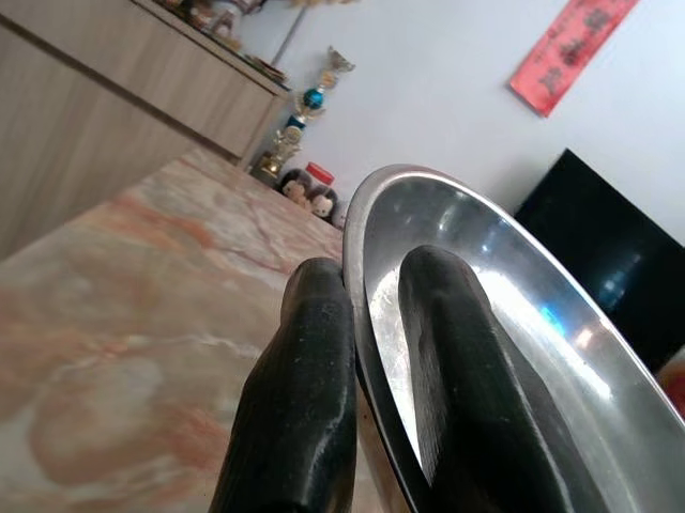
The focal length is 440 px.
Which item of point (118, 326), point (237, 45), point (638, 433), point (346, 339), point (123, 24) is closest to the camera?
point (346, 339)

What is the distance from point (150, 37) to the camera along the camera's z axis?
809 mm

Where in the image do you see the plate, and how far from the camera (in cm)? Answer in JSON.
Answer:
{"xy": [514, 322], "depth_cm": 20.9}

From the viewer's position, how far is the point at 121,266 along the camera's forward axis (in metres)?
0.36

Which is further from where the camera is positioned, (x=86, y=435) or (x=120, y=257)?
(x=120, y=257)

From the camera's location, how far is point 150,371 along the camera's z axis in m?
0.28

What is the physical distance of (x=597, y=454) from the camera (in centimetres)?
18.7

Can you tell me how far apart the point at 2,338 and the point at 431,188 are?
24.5 cm

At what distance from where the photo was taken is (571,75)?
4.778 ft

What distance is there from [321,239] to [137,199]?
0.33 m

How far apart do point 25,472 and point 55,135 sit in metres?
0.87

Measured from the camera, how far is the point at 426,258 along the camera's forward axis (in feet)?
0.32

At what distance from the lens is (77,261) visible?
330 millimetres

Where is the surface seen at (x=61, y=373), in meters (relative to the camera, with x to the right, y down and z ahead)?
(-0.160, 0.066, 0.243)

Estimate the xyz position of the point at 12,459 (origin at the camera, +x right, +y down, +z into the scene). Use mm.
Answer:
(-150, 91, 194)

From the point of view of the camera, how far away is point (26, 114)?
2.779 ft

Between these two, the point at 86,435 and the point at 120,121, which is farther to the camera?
the point at 120,121

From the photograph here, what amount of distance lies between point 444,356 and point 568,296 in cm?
18.0
